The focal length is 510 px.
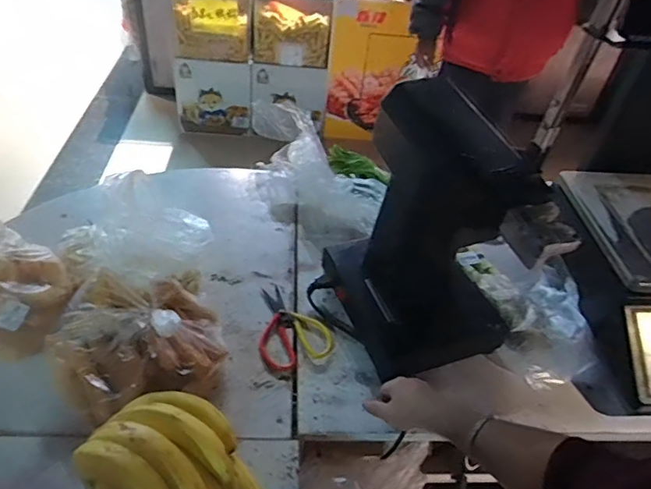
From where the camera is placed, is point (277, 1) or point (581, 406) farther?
point (277, 1)

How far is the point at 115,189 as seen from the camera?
0.798m

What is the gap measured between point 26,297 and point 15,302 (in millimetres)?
16

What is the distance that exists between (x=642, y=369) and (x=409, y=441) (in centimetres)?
35.0

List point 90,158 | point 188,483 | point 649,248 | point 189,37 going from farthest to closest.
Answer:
point 90,158 > point 189,37 > point 649,248 > point 188,483

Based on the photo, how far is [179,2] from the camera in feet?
7.548

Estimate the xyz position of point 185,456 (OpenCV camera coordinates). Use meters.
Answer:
(-0.157, 0.239, 0.572)

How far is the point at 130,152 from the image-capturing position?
264.3 centimetres

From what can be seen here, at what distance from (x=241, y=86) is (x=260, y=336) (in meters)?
2.124

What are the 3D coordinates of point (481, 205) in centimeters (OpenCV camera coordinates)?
(18.0, -4.5, 59.5)

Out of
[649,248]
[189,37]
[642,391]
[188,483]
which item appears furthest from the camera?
[189,37]

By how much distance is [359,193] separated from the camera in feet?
3.616

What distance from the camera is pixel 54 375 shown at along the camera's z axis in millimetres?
711

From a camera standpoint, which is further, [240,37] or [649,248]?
[240,37]

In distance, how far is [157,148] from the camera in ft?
8.942

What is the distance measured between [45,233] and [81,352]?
0.389 meters

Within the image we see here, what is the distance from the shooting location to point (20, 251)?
0.765 metres

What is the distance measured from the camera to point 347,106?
9.444ft

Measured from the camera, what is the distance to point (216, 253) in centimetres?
96.8

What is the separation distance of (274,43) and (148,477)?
2357 mm

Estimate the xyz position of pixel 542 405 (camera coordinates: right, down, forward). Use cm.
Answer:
(32.5, 24.3, 77.1)
